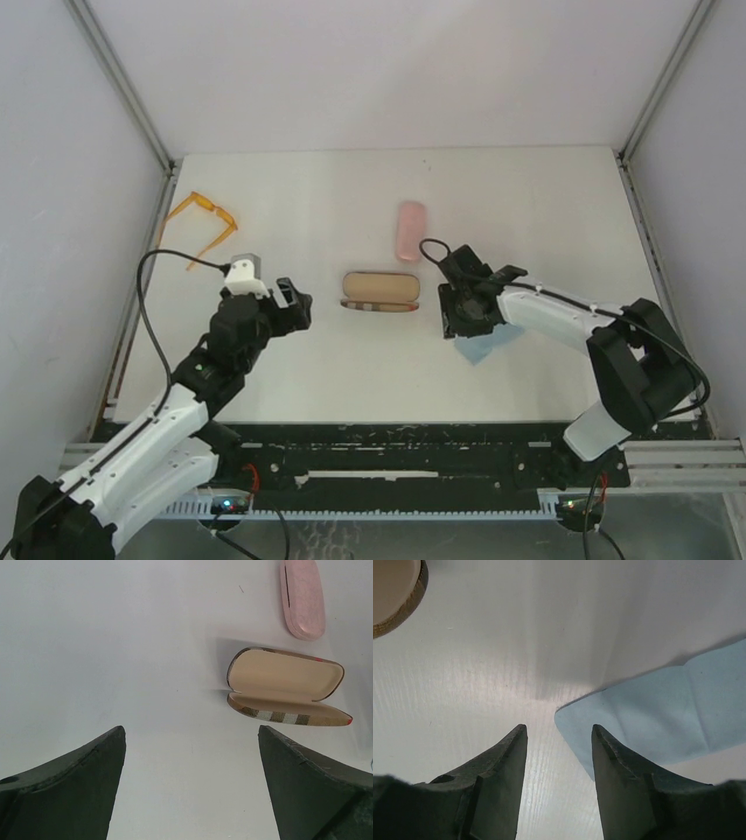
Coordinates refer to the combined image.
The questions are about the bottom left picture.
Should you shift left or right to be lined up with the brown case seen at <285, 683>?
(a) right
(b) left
(a)
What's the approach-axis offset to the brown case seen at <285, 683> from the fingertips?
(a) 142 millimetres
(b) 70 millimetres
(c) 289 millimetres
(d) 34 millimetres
(a)
